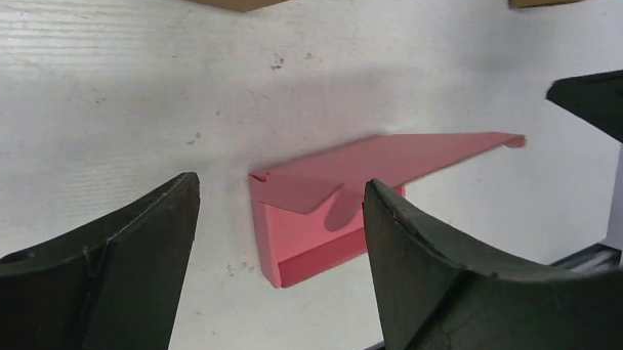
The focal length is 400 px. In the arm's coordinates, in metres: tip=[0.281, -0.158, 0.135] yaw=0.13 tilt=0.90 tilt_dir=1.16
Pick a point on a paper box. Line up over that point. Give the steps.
Paper box: pixel (310, 242)
Going straight down, the gripper lands at: (179, 139)
Error right in the image ≈ 0.104 m
Error up in the image ≈ -0.092 m
Image right, in the arm's axes = (cos(yaw), sin(yaw)) = (cos(0.13), sin(0.13)) = (0.992, 0.130)
Image up, in the arm's axes = (-sin(yaw), cos(yaw)) = (-0.130, 0.992)
Move = error right × image right + error up × image up = 0.104 × (0.992, 0.130) + (-0.092) × (-0.130, 0.992) = (0.115, -0.078) m
Goal = tip + move = (0.281, -0.158) + (0.115, -0.078) = (0.396, -0.236) m
Length of the move = √(0.115² + (-0.078)²) = 0.139 m
Lined up before moving (within 0.02 m)? 0.139 ≥ 0.02, so no
